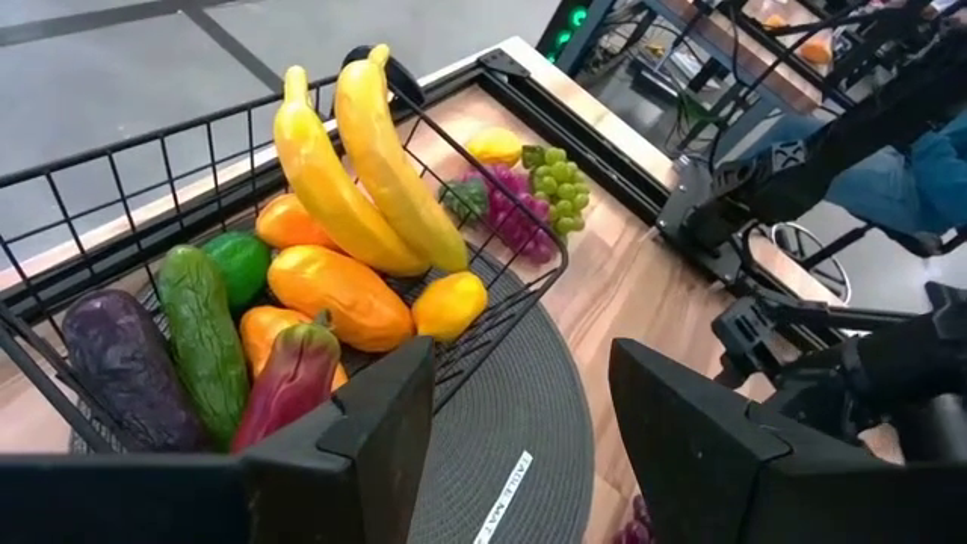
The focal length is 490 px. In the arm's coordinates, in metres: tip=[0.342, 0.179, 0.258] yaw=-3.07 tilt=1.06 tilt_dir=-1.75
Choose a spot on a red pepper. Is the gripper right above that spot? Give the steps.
Red pepper: at (293, 383)
Going straight down, the gripper lands: below the picture
Offset right in the picture ~ -0.047 m
Offset up in the picture ~ 0.069 m
Picture right, in the arm's axes = (cos(yaw), sin(yaw)) = (cos(-3.07), sin(-3.07)) = (-0.997, -0.072)
Picture up, in the arm's axes = (-sin(yaw), cos(yaw)) = (0.072, -0.997)
Move = offset right * picture right + offset up * picture up = -0.047 * (-0.997, -0.072) + 0.069 * (0.072, -0.997) = (0.052, -0.065) m
Goal = tip + move = (0.342, 0.179) + (0.052, -0.065) = (0.394, 0.114) m
Distance to move = sqrt(0.052**2 + (-0.065)**2) = 0.083 m
Lined up (within 0.02 m)? 0.083 >= 0.02, so no
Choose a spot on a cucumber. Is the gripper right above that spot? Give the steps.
Cucumber: at (209, 355)
Going straight down, the gripper lands: below the picture
Offset right in the picture ~ -0.097 m
Offset up in the picture ~ 0.086 m
Picture right, in the arm's axes = (cos(yaw), sin(yaw)) = (cos(-3.07), sin(-3.07)) = (-0.997, -0.072)
Picture up, in the arm's axes = (-sin(yaw), cos(yaw)) = (0.072, -0.997)
Move = offset right * picture right + offset up * picture up = -0.097 * (-0.997, -0.072) + 0.086 * (0.072, -0.997) = (0.103, -0.079) m
Goal = tip + move = (0.342, 0.179) + (0.103, -0.079) = (0.445, 0.100) m
Distance to move = sqrt(0.103**2 + (-0.079)**2) = 0.130 m
Lined up (within 0.02 m)? 0.130 >= 0.02, so no
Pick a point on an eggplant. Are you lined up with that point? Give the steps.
Eggplant: at (123, 367)
Going straight down, the gripper lands: below the picture
Offset right in the picture ~ -0.130 m
Offset up in the picture ~ 0.063 m
Picture right, in the arm's axes = (cos(yaw), sin(yaw)) = (cos(-3.07), sin(-3.07)) = (-0.997, -0.072)
Picture up, in the arm's axes = (-sin(yaw), cos(yaw)) = (0.072, -0.997)
Move = offset right * picture right + offset up * picture up = -0.130 * (-0.997, -0.072) + 0.063 * (0.072, -0.997) = (0.134, -0.053) m
Goal = tip + move = (0.342, 0.179) + (0.134, -0.053) = (0.476, 0.126) m
Distance to move = sqrt(0.134**2 + (-0.053)**2) = 0.144 m
Lined up (within 0.02 m)? 0.144 >= 0.02, so no
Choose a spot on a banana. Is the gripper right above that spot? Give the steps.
Banana: at (354, 224)
Going straight down, the gripper lands: below the picture
Offset right in the picture ~ -0.035 m
Offset up in the picture ~ 0.182 m
Picture right, in the arm's axes = (cos(yaw), sin(yaw)) = (cos(-3.07), sin(-3.07)) = (-0.997, -0.072)
Picture up, in the arm's axes = (-sin(yaw), cos(yaw)) = (0.072, -0.997)
Move = offset right * picture right + offset up * picture up = -0.035 * (-0.997, -0.072) + 0.182 * (0.072, -0.997) = (0.048, -0.179) m
Goal = tip + move = (0.342, 0.179) + (0.048, -0.179) = (0.390, 0.000) m
Distance to move = sqrt(0.048**2 + (-0.179)**2) = 0.185 m
Lined up (within 0.02 m)? 0.185 >= 0.02, so no
